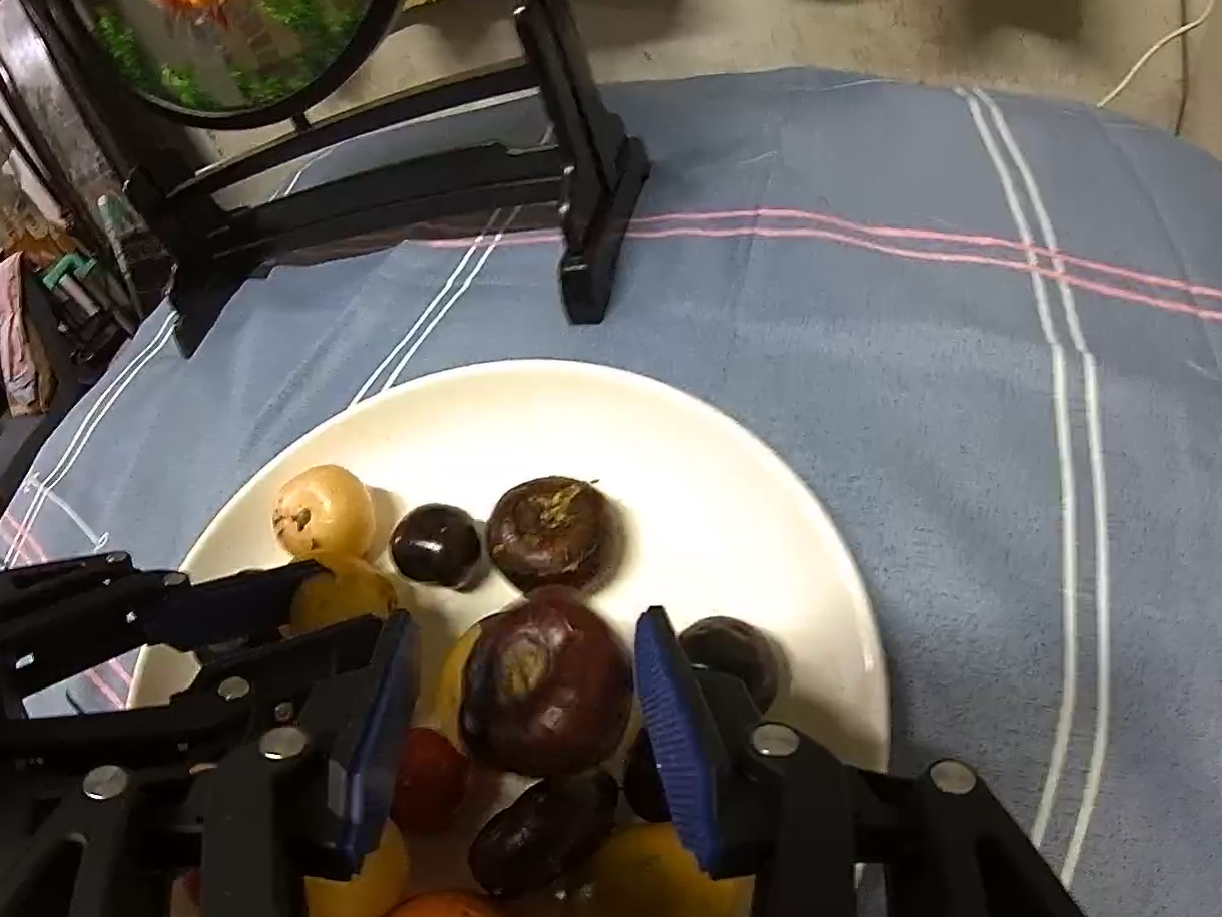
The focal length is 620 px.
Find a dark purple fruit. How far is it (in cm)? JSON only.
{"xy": [551, 530], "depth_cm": 18.9}
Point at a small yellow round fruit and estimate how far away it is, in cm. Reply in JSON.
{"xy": [324, 512], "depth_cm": 21.5}
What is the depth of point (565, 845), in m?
0.12
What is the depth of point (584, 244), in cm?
28.1
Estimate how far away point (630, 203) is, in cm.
31.3
